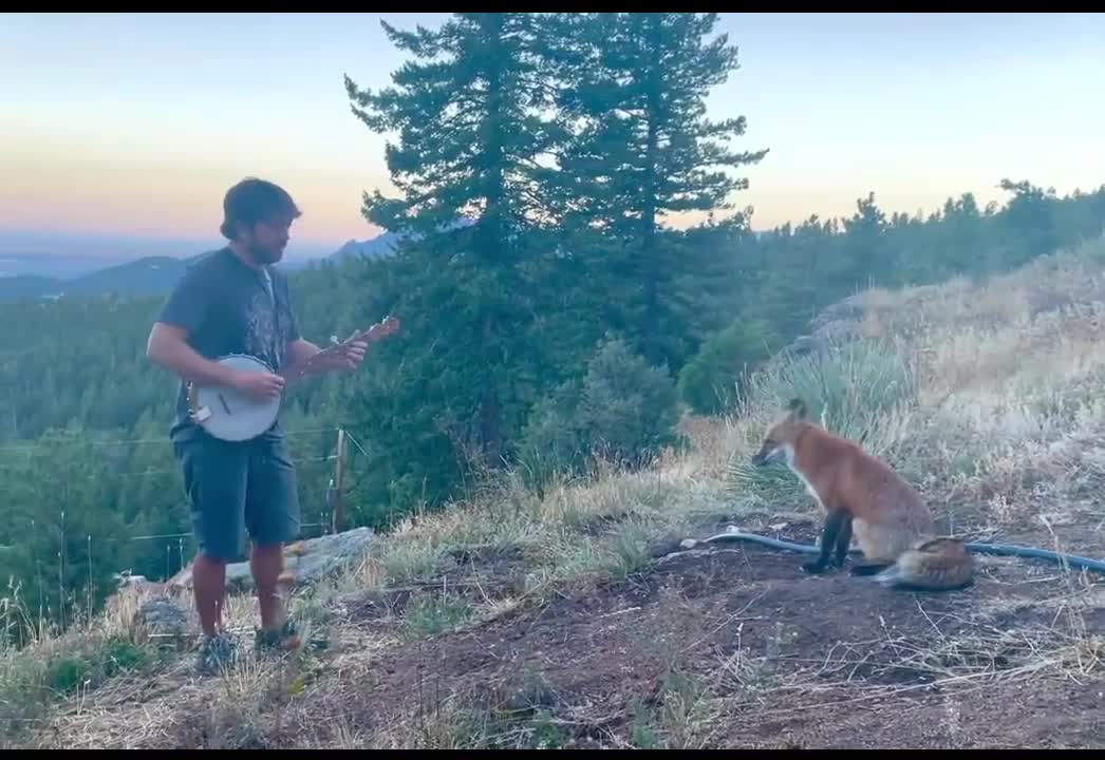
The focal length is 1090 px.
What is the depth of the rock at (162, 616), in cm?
633.2
